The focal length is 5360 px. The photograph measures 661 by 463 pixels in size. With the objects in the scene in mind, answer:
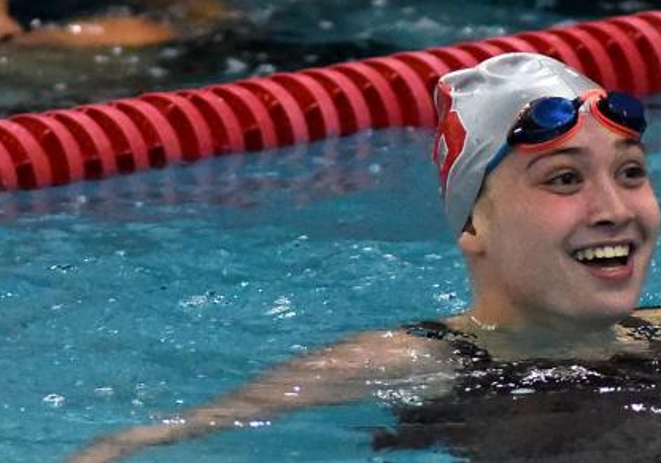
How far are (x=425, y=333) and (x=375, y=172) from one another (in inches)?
134

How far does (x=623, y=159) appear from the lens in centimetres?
913

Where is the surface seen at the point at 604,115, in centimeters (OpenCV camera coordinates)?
(47, -20, 914)

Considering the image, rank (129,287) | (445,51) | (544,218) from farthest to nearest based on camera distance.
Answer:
(445,51) > (129,287) > (544,218)

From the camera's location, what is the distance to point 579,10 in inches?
635

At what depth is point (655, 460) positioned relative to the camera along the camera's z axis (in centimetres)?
869

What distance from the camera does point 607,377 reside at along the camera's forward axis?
9.30 meters

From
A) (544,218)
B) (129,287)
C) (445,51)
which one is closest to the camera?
(544,218)

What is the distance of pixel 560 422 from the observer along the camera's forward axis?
8.95m

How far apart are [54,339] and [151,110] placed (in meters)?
2.81

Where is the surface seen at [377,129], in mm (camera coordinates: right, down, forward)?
(120, -260, 13719)

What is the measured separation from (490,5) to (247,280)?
16.2ft

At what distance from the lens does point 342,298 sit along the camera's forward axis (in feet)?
36.8

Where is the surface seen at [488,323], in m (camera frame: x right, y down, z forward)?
(0.28, 0.16, 9.53)

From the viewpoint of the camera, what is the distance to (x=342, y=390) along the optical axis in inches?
375

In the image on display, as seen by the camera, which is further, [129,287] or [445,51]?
[445,51]

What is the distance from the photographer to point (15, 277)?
11339 millimetres

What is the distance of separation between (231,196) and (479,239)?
330cm

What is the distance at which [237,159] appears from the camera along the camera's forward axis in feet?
43.6

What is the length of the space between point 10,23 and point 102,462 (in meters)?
5.90

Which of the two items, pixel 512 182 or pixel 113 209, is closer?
pixel 512 182

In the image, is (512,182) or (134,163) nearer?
(512,182)

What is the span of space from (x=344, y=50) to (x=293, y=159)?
1.83 m
